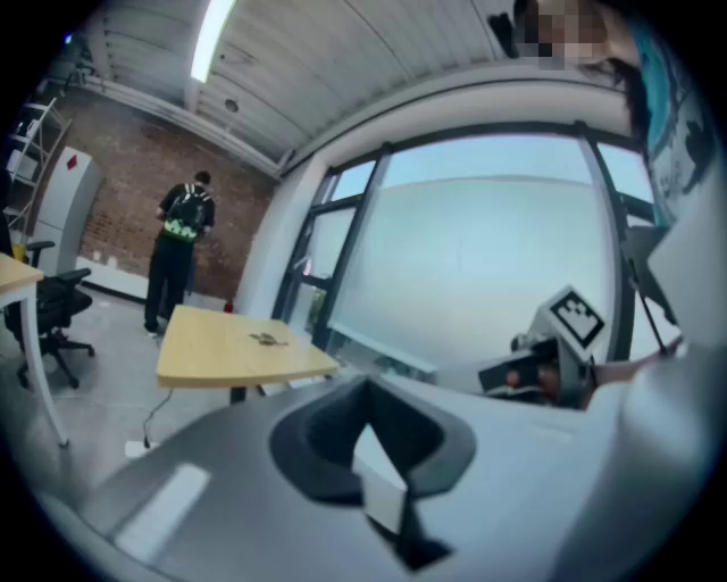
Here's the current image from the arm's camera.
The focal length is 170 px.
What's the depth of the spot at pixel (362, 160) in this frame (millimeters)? 1685 millimeters
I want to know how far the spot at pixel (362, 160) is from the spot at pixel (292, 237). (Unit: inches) 48 inches
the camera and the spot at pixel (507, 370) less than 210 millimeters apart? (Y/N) Y
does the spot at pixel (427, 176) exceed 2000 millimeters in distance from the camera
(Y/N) N
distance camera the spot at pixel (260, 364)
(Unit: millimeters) 479 millimeters
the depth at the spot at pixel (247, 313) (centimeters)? 177 centimeters
